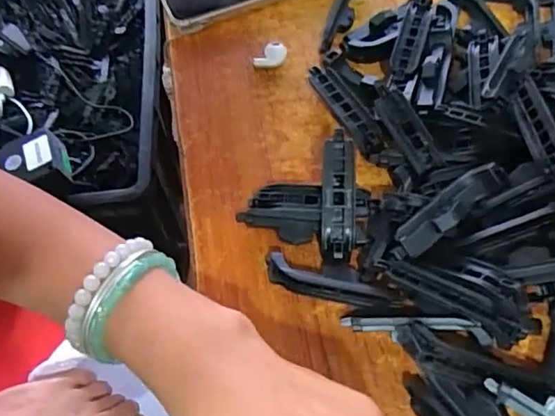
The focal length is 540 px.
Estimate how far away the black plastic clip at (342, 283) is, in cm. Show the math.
Opposite edges: (267, 270), (402, 301)
Real size ~ 7.7 cm
Apparent size = sqrt((402 - 267)**2 + (301 - 270)**2) = 139 px
Distance = focal length * real size / apparent size = 540 * 7.7 / 139 = 29.9 cm
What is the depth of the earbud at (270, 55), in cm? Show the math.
Opposite edges: (253, 59), (286, 59)
Real size ~ 2.4 cm
Apparent size = 286 - 253 = 33 px
Distance = focal length * real size / apparent size = 540 * 2.4 / 33 = 39.3 cm
